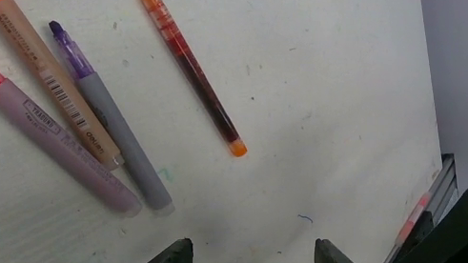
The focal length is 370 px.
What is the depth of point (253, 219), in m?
0.270
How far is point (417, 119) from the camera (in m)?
0.565
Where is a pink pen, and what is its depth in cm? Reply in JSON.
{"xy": [6, 96], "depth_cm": 14.3}
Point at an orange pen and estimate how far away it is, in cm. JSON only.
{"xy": [1, 9], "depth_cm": 14.3}
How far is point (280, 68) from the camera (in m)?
0.297
